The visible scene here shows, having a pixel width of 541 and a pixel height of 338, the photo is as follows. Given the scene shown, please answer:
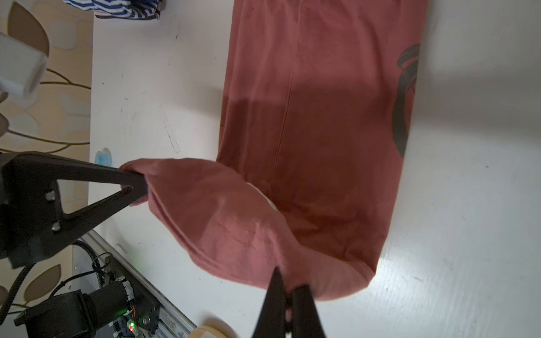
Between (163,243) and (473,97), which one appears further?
(163,243)

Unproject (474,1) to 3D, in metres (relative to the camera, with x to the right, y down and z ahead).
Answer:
(0.157, -0.121, 0.142)

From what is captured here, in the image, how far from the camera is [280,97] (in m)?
0.24

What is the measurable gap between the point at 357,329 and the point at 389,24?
27.9 cm

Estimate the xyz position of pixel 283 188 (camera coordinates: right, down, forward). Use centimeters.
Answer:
(1.7, 2.1, 24.9)

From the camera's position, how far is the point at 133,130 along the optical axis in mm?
436

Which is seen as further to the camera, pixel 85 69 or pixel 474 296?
pixel 85 69

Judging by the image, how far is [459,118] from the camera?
154 mm

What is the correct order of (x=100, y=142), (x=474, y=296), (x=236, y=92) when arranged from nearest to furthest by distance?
(x=474, y=296) → (x=236, y=92) → (x=100, y=142)

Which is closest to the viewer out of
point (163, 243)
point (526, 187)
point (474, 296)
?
point (526, 187)

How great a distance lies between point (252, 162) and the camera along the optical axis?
0.27 metres

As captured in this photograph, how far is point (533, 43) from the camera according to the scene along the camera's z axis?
0.13 m

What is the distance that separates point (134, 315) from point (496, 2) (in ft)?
2.16

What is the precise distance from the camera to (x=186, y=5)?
32.1cm

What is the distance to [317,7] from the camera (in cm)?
20.0

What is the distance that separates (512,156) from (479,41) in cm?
8.5

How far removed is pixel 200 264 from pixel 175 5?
0.38m

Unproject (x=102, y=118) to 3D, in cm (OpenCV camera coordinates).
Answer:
(-38.2, -11.1, 50.7)

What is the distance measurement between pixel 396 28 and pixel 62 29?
731 millimetres

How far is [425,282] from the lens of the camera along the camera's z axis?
0.586ft

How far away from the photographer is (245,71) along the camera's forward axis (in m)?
0.26

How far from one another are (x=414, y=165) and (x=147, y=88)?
438mm

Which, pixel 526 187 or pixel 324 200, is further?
pixel 324 200
